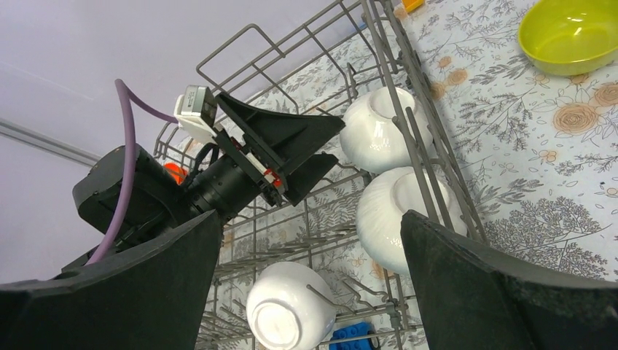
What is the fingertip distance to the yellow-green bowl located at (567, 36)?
Distance is 44.2 cm.
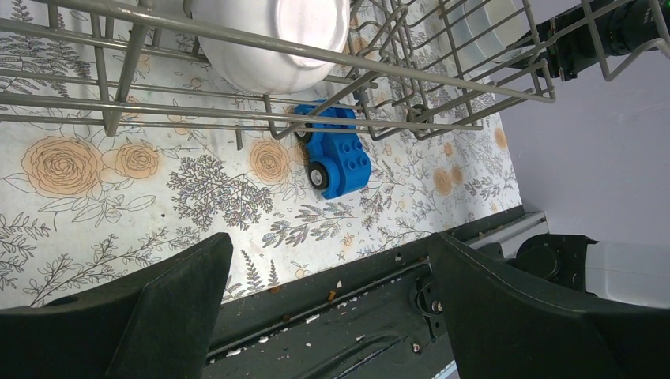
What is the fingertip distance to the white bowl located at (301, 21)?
Distance is 13.9 cm.
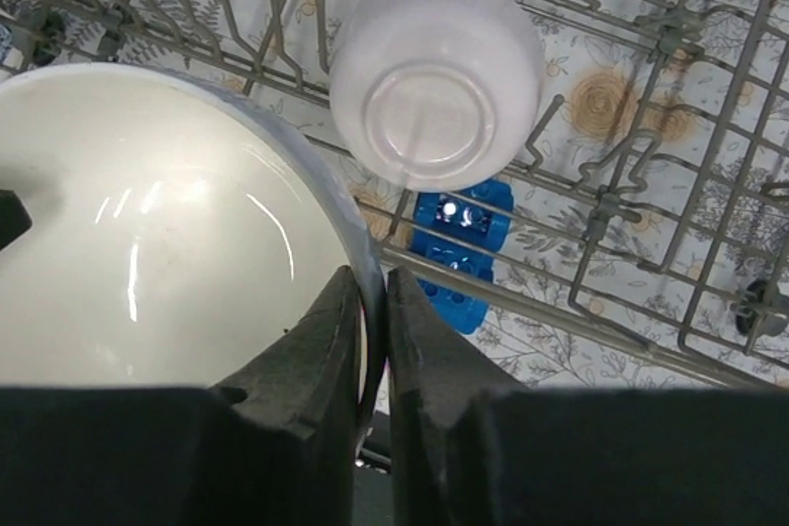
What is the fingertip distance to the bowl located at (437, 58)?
Distance is 15.1 cm.
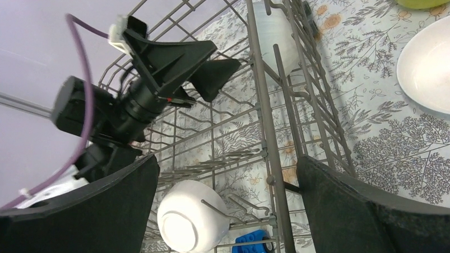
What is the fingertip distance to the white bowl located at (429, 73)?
Distance is 29.1 cm.
